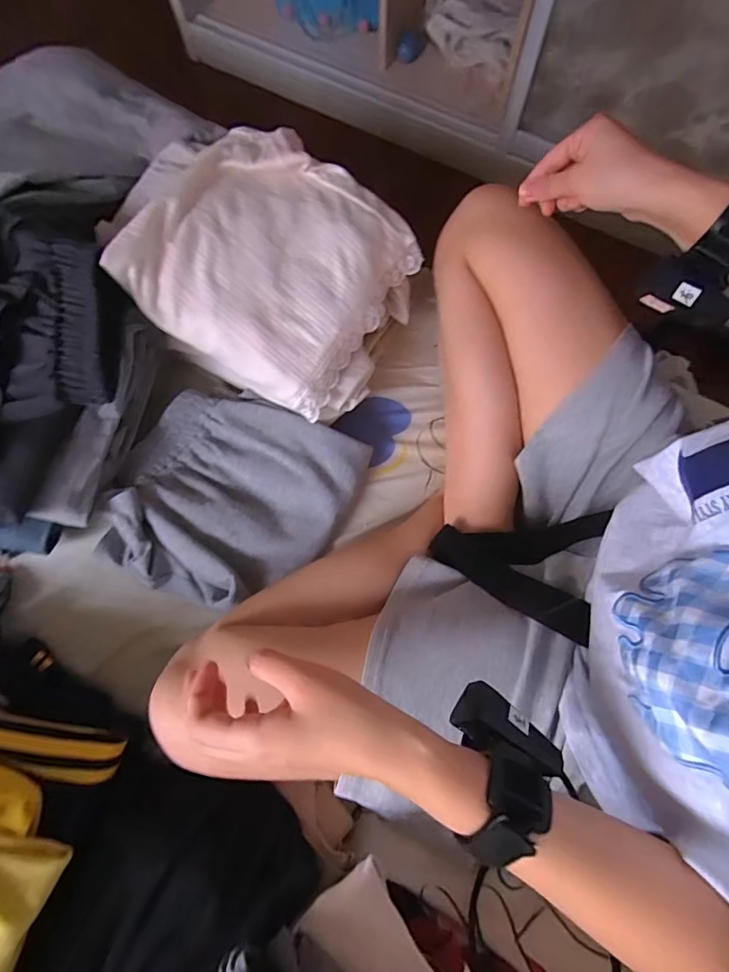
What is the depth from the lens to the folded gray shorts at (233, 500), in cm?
49.7
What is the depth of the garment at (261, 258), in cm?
50.4
